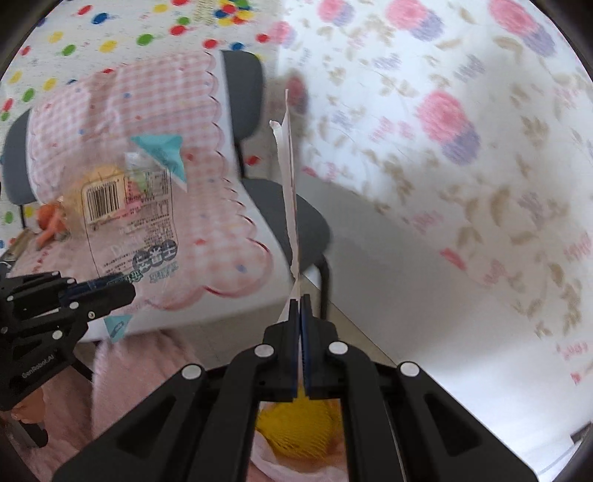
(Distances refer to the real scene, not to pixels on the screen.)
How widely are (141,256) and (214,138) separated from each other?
1.126 feet

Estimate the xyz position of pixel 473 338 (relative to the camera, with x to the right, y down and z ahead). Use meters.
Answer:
(0.414, 0.206, 0.383)

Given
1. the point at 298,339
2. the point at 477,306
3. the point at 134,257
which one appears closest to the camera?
the point at 298,339

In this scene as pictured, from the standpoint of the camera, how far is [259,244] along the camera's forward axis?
0.300 meters

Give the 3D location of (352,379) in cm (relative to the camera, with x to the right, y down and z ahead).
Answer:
(1.8, 4.0, 6.1)

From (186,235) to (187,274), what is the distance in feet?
0.282

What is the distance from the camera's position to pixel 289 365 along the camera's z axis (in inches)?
2.92

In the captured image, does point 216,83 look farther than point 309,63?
No

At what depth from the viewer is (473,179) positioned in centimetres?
31.6

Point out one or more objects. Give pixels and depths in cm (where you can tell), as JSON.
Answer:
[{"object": "white paper sheet", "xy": [291, 207]}, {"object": "yellow container", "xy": [296, 426], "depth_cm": 36.5}]

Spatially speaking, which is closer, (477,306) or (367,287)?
(477,306)

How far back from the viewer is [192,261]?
0.266 m

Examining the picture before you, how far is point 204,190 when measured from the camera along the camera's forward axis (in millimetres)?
457

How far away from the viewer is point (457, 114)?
291 millimetres

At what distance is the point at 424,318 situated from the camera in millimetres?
501

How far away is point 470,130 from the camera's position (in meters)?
0.284

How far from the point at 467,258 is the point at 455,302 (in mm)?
113

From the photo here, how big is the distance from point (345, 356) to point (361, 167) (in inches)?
21.53
